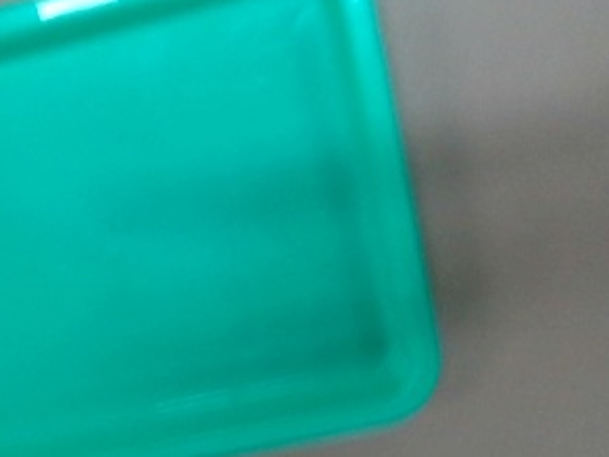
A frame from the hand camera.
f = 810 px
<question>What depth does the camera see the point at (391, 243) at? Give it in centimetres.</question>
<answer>43.2 cm</answer>
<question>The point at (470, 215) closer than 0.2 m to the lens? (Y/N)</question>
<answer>N</answer>
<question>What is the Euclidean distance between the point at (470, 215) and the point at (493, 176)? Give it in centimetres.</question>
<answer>2.4 cm</answer>
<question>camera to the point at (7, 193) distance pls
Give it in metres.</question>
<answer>0.447 m</answer>
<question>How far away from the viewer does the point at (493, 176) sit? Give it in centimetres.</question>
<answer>44.6 cm</answer>
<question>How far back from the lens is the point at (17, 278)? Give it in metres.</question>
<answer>0.460 m</answer>
